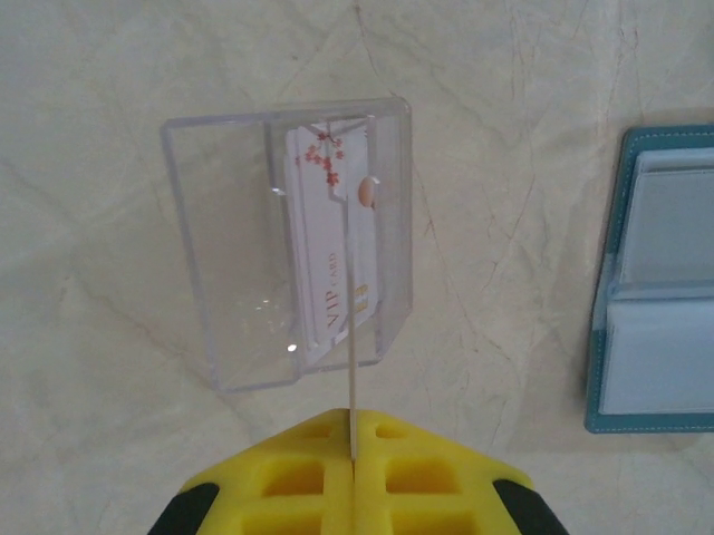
The camera is separated from the surface at x=27, y=198 by 8.2 inches.
In this image, the depth of the surface at x=599, y=271 is roughly 8.5 inches.
The camera is separated from the surface at x=509, y=19 by 7.0 inches.
Seen from the camera, the surface at x=536, y=236 lies at a depth of 8.3 inches.
The surface at x=122, y=137 is at a depth of 7.8 inches.
The camera sees the surface at x=484, y=188 at a depth of 8.0 inches.
The camera depth at the surface at x=135, y=349 is 9.4 inches.
